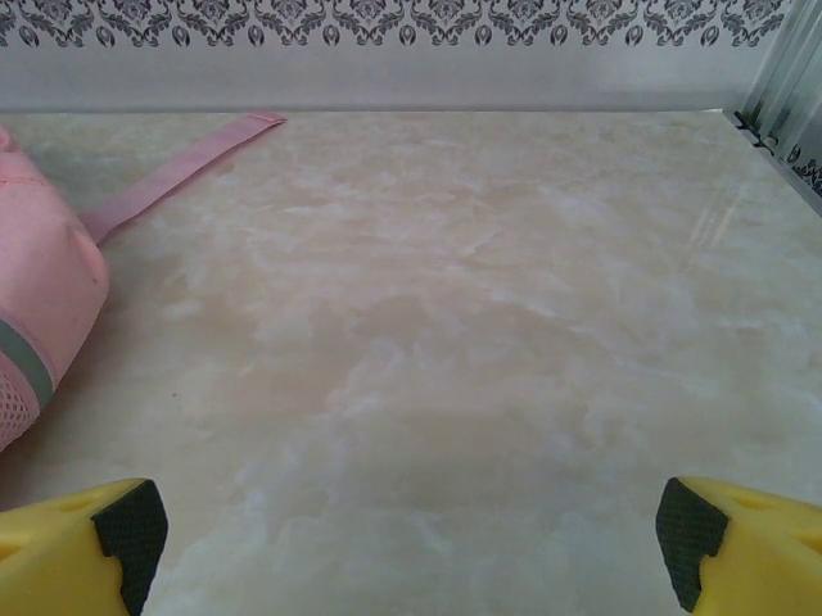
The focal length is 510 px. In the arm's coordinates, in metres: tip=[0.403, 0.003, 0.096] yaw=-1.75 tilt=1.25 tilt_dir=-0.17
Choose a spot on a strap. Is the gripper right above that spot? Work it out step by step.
Strap: at (181, 167)
Going straight down, the gripper lands: below the image
Gap right in the image ≈ -0.155 m
Gap up in the image ≈ 0.268 m
Image right, in the arm's axes = (cos(yaw), sin(yaw)) = (cos(-1.75), sin(-1.75)) = (-0.178, -0.984)
Image up, in the arm's axes = (-sin(yaw), cos(yaw)) = (0.984, -0.178)
Move = gap right × image right + gap up × image up = -0.155 × (-0.178, -0.984) + 0.268 × (0.984, -0.178) = (0.291, 0.105) m
Target = tip + move = (0.403, 0.003) + (0.291, 0.105) = (0.694, 0.108) m
Distance to move = √(0.291² + 0.105²) = 0.309 m
Lined up (within 0.02 m)? 0.309 ≥ 0.02, so no
